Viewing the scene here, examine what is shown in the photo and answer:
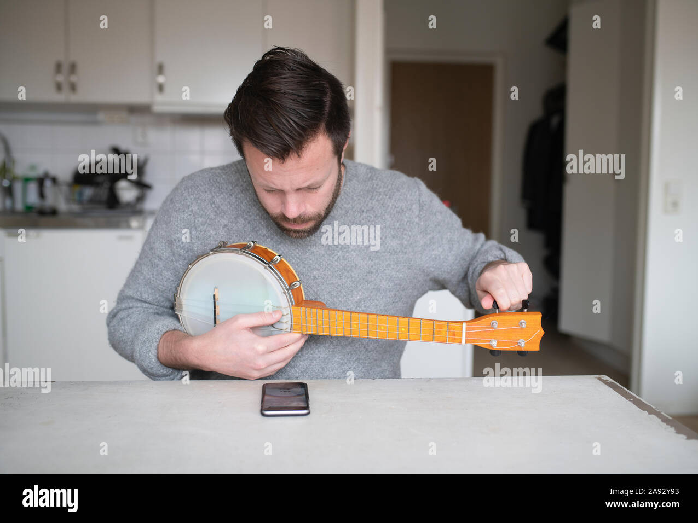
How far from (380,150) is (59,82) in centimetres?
175

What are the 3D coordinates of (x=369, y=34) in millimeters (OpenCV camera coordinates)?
(94, -1034, 2613)

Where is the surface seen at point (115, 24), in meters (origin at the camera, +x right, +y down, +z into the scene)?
(-1.22, -1.24, 3.02)

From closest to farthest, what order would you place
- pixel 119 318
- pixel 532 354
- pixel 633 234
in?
pixel 119 318
pixel 633 234
pixel 532 354

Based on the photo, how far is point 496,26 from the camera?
486cm

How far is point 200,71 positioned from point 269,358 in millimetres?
2448

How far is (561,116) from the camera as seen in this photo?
14.0ft

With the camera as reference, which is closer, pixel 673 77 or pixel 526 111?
pixel 673 77

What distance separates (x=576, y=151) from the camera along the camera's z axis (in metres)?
3.78

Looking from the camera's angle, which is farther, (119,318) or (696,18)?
(696,18)

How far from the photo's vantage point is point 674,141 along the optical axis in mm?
2720

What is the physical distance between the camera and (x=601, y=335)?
369 cm

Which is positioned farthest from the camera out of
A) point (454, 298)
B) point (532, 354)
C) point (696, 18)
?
point (532, 354)

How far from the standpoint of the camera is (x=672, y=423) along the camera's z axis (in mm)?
804

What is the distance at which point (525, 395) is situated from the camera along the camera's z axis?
3.04ft

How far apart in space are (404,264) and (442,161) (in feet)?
12.5

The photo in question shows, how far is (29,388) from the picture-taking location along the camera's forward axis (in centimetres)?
95

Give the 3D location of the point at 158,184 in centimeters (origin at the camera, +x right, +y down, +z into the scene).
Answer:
(-112, -45, 340)

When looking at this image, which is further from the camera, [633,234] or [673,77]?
[633,234]

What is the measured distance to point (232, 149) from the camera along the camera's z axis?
11.1 feet

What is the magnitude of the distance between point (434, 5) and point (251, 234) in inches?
165

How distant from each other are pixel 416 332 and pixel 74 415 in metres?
0.57
